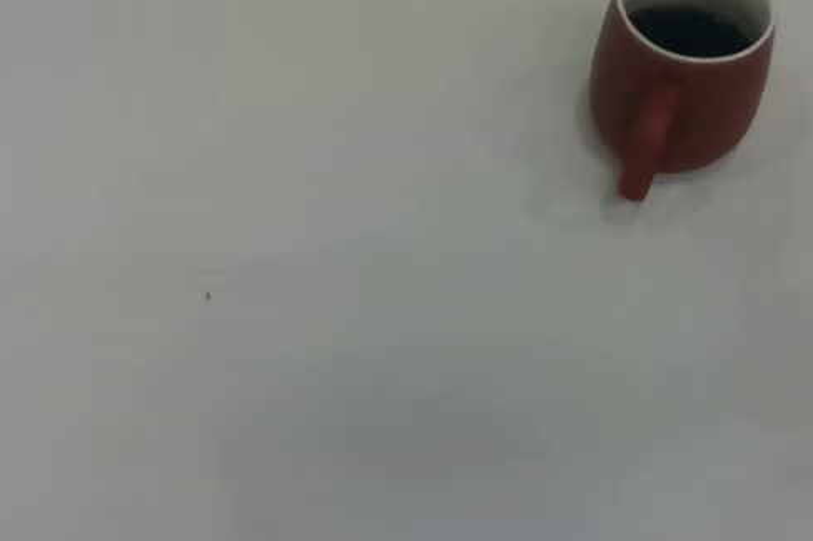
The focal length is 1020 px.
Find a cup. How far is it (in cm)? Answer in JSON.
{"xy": [673, 111], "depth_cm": 52.0}
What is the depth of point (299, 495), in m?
0.49
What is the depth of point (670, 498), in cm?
49.6
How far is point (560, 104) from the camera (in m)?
0.59
